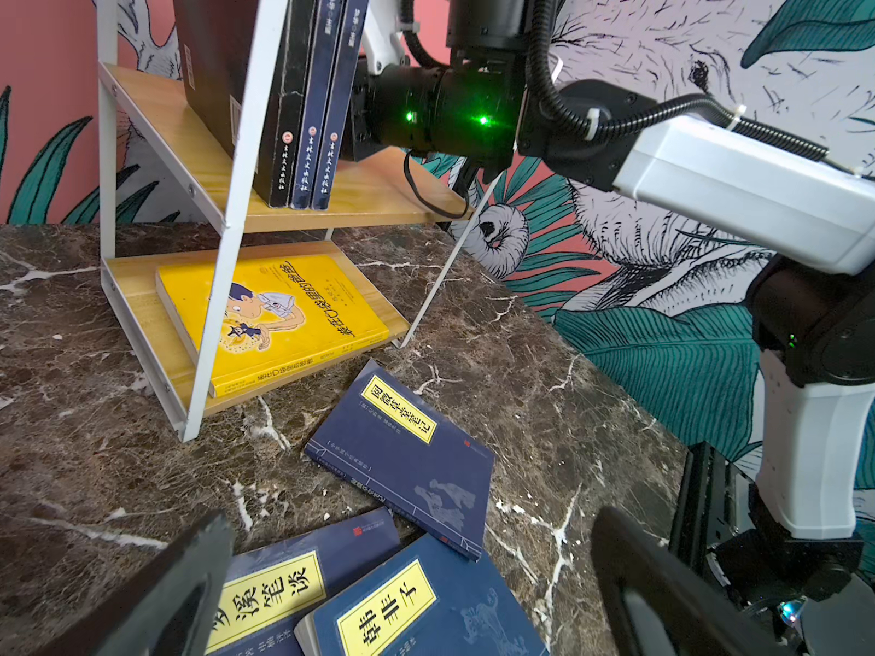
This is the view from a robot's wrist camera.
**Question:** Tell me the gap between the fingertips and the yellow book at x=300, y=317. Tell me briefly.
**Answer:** 13.4 inches.

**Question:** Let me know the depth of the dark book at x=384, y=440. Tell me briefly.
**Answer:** Somewhere near 15.3 inches.

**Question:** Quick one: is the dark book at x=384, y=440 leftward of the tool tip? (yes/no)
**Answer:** Yes

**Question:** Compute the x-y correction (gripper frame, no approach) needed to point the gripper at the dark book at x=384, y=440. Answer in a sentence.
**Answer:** The gripper should go 0.8 inches left and 7.7 inches down.

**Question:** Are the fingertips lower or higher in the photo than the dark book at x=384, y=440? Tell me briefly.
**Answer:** The fingertips are lower in the photo.

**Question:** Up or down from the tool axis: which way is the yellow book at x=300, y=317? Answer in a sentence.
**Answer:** Move the gripper down.

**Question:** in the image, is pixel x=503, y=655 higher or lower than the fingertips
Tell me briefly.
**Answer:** In the image, pixel x=503, y=655 appears lower than the fingertips.

